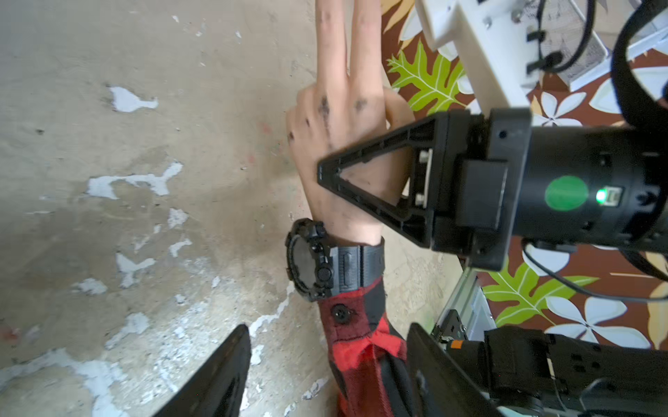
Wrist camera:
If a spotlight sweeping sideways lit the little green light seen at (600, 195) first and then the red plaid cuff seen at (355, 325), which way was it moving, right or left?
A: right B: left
B
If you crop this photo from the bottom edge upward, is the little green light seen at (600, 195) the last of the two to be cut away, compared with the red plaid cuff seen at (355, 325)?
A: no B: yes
B
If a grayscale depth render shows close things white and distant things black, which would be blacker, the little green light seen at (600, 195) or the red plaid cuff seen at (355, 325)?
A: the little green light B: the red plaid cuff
B
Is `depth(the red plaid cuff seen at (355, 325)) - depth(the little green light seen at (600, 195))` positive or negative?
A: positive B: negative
A
